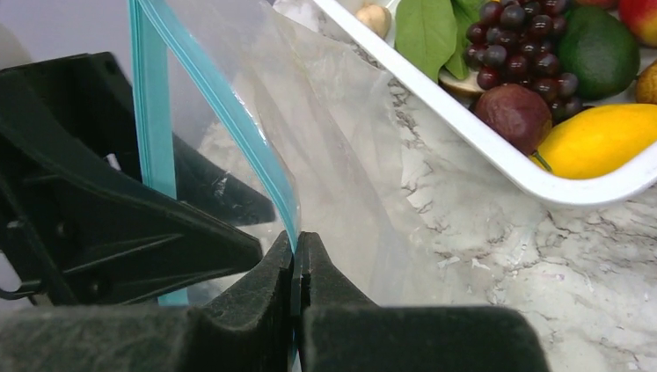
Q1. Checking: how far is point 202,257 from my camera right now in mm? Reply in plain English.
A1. The camera is 157 mm from point 202,257.

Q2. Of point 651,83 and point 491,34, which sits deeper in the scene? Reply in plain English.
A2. The farther one is point 491,34.

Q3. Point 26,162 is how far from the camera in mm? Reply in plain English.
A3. The depth is 135 mm.

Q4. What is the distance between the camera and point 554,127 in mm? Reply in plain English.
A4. Looks like 331 mm.

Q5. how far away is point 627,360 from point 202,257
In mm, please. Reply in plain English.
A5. It's about 327 mm.

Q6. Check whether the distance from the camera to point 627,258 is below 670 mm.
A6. Yes

